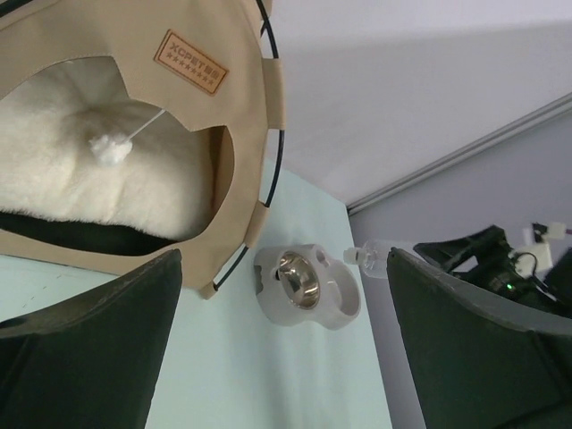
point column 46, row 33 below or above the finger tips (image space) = above
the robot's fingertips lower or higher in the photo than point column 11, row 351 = higher
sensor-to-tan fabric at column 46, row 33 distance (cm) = 25
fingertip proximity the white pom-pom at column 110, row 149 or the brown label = brown label
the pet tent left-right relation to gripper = left
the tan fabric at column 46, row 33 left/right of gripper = left
